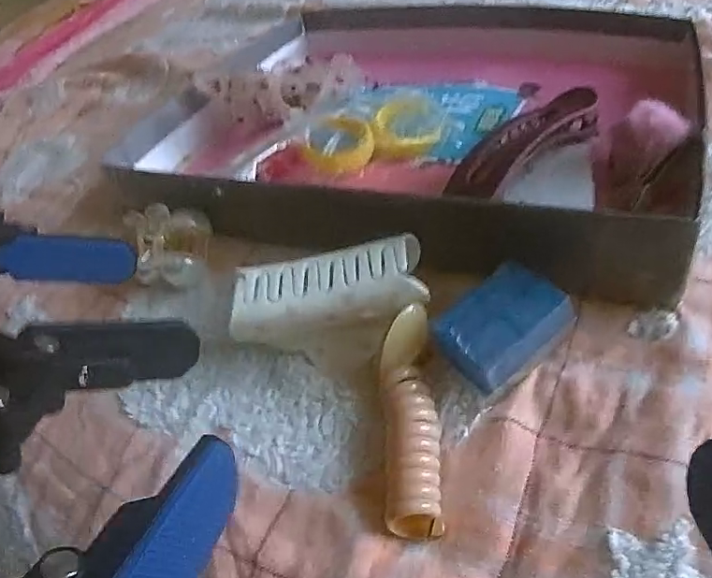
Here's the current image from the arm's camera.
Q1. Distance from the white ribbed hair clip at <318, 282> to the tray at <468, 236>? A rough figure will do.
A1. 58 mm

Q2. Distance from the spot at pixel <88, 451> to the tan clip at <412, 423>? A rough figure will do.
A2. 141 mm

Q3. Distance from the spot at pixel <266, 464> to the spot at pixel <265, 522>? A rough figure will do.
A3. 23 mm

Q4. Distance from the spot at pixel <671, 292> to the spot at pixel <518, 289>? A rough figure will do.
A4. 58 mm

